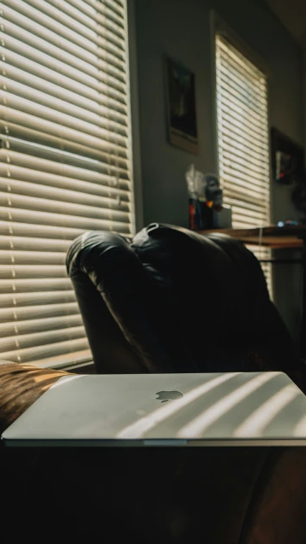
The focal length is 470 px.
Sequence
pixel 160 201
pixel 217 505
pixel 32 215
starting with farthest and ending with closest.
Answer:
pixel 160 201, pixel 32 215, pixel 217 505

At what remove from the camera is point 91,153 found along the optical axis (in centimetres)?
210

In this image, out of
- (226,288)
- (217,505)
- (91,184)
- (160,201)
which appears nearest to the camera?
(217,505)

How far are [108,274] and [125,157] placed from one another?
127 cm

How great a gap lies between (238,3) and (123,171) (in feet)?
7.12

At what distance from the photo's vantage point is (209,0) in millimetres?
3221

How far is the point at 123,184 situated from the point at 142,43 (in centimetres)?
78

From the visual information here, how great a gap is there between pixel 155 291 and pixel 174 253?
7.3 inches

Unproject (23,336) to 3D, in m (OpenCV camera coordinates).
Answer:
(-0.47, 0.23, 1.71)

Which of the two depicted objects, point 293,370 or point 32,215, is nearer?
point 293,370

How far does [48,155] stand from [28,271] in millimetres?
462

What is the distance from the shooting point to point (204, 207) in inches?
106

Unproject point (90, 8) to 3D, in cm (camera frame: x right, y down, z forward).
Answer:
(-28, -115, 215)

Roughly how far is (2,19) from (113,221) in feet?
2.95

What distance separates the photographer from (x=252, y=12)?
152 inches

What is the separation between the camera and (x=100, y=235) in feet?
4.32

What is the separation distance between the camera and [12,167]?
5.62 ft

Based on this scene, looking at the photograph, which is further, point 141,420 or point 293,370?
point 293,370

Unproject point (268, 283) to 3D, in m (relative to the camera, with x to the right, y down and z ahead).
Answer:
(0.99, 0.10, 4.03)

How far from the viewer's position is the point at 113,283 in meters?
1.18

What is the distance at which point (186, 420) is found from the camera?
1.54 ft

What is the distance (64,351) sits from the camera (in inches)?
74.3

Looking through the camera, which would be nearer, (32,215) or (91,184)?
(32,215)
